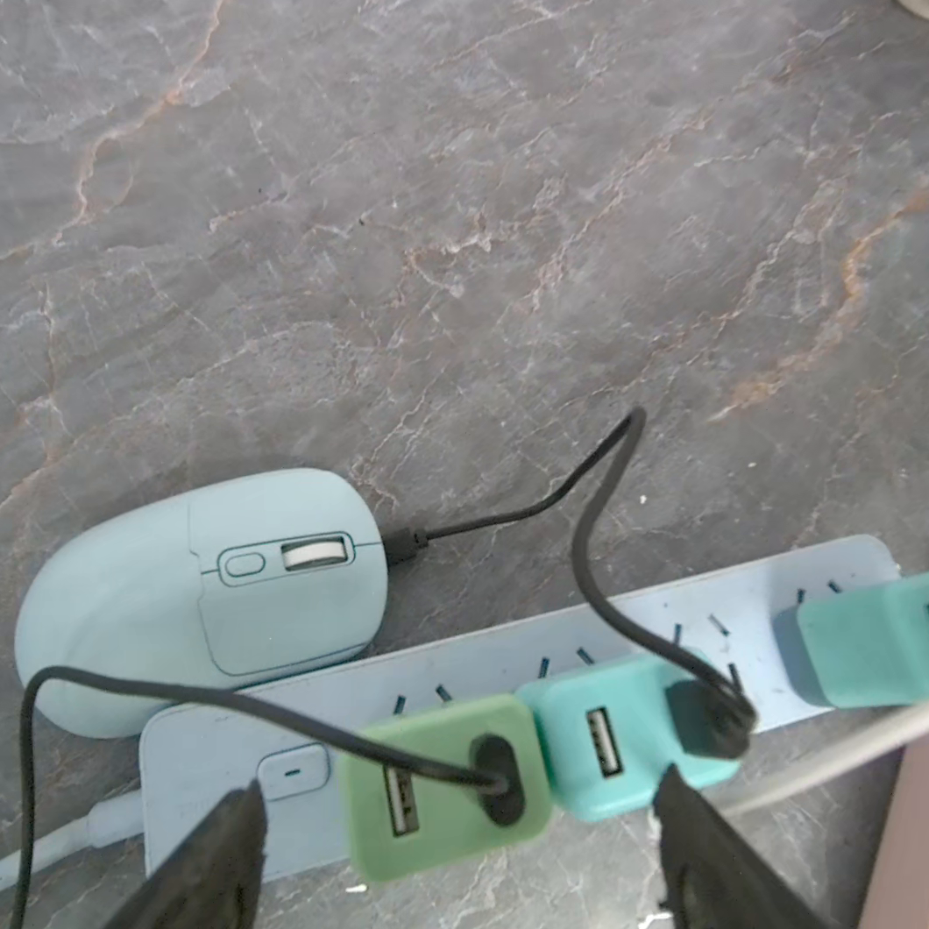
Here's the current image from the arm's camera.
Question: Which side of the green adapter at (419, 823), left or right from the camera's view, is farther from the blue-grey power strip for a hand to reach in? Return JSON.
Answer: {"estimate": "right"}

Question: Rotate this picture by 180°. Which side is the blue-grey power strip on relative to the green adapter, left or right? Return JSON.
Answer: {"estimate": "right"}

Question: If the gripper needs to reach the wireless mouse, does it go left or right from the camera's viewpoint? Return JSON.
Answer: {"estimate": "left"}

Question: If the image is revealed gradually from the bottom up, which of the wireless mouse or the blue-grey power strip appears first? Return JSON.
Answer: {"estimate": "the blue-grey power strip"}

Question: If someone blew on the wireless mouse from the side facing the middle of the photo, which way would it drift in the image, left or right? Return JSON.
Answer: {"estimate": "left"}

